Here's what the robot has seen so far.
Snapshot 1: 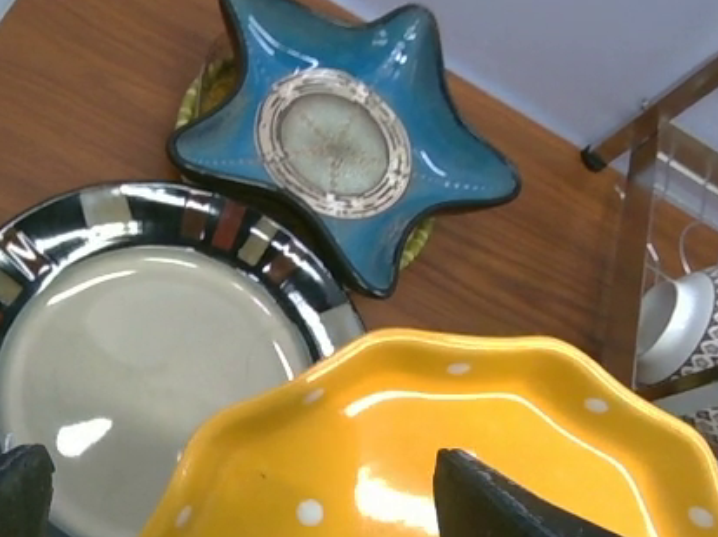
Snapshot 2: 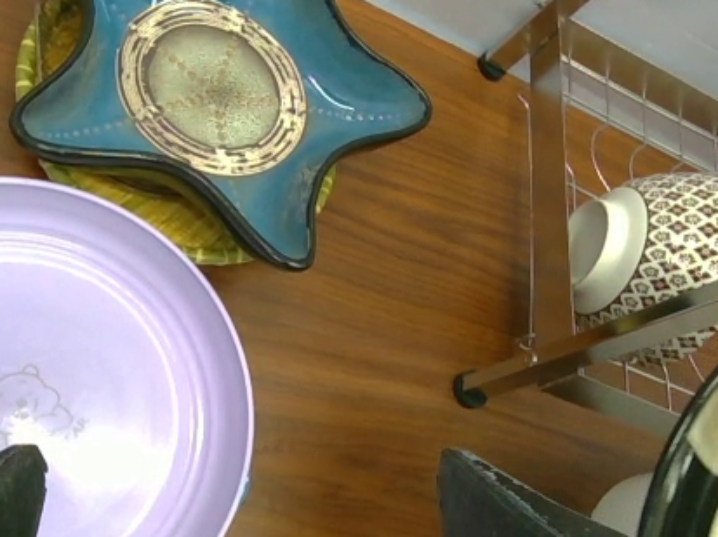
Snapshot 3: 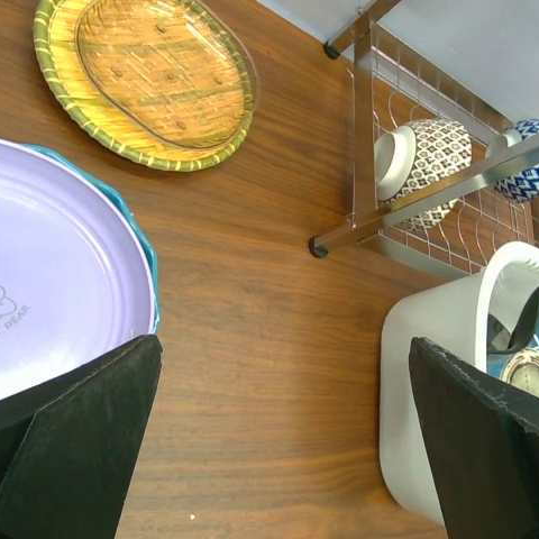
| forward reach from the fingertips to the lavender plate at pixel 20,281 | 9.9 centimeters. |
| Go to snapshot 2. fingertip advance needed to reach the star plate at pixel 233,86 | 26.6 centimeters. |
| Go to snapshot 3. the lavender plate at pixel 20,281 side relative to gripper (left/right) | Left. |
